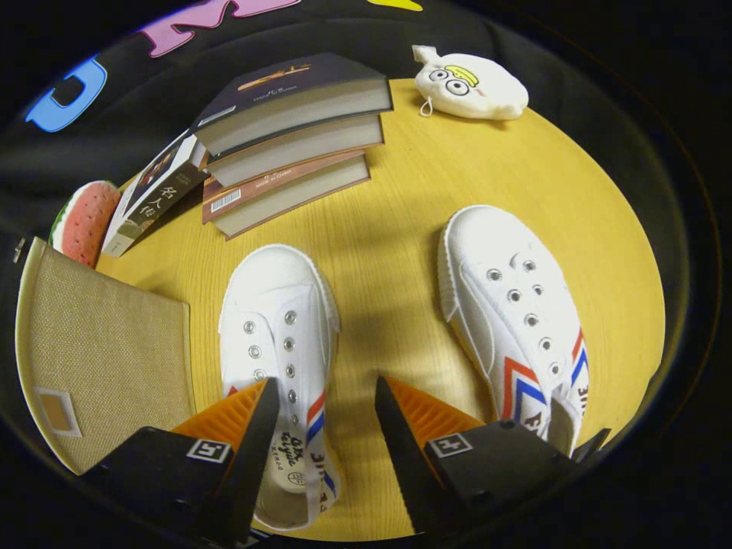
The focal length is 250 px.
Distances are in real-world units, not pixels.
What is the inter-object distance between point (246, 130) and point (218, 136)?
0.083 feet

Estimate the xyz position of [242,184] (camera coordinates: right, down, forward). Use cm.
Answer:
(-12.0, -10.7, 21.4)

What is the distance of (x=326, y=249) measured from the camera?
0.718 feet

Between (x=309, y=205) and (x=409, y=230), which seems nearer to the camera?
(x=409, y=230)

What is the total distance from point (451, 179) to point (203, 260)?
287mm

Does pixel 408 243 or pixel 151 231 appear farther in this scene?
pixel 151 231

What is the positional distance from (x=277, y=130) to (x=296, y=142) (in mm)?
24

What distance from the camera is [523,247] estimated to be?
0.141 m

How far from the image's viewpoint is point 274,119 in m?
0.154

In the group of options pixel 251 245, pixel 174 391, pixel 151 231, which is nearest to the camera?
pixel 174 391

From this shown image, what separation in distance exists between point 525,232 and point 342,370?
0.573ft

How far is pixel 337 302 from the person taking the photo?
0.650 ft

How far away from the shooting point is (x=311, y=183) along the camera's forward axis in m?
0.228

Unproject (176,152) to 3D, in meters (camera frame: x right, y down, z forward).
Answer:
(-0.253, -0.204, 0.234)

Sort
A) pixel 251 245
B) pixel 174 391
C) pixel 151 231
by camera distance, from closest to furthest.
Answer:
pixel 174 391 < pixel 251 245 < pixel 151 231

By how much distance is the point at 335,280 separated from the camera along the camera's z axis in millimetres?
206

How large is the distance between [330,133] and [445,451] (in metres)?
0.250

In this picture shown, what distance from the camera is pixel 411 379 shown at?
0.167m

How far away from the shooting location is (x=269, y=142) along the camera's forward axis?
172 millimetres

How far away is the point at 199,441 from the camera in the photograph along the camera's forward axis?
0.053m

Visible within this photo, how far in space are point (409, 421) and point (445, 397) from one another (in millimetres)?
80

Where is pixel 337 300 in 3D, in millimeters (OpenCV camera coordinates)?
(-23, 23, 199)

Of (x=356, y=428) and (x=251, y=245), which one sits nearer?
(x=356, y=428)
